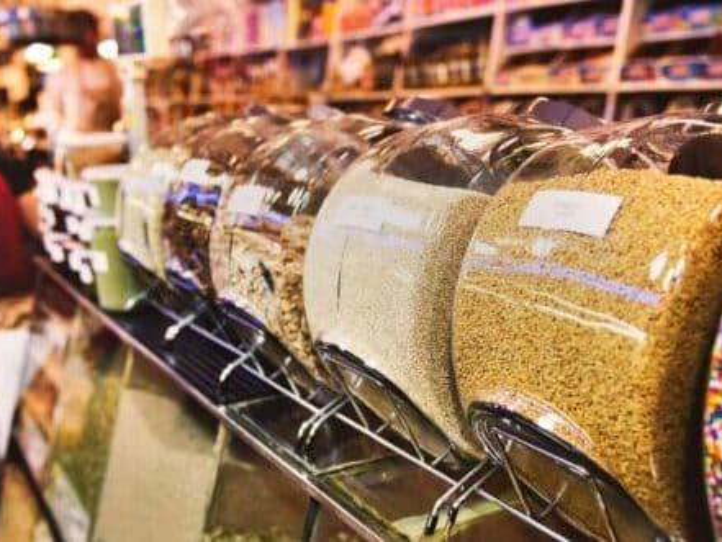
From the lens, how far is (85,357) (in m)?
1.91

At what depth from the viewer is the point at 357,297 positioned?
2.60 feet

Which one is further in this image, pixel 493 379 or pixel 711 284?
pixel 493 379

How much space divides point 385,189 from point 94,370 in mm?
1277

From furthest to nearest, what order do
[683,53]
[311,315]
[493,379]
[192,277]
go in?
[683,53] → [192,277] → [311,315] → [493,379]

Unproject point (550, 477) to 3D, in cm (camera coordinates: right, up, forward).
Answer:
(15, -16, 65)

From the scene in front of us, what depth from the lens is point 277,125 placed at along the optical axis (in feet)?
3.97

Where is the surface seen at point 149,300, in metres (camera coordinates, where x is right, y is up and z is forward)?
(-0.40, -0.06, 1.49)

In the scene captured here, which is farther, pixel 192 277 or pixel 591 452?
pixel 192 277

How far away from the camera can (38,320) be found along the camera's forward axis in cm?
230

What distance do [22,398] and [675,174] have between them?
2.31m

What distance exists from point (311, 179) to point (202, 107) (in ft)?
17.3

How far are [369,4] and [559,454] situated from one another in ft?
13.1

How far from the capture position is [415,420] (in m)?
0.80

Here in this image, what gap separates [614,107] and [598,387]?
9.30 ft

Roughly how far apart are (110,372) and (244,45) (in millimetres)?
4008

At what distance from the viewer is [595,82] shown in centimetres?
317

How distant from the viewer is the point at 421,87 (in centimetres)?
399

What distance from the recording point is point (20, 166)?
2.99 meters

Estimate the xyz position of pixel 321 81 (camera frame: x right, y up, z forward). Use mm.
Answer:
(-247, 1180, 4933)

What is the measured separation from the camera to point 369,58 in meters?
4.30

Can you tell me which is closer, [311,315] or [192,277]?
[311,315]

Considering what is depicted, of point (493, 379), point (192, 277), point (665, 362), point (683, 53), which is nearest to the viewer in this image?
point (665, 362)
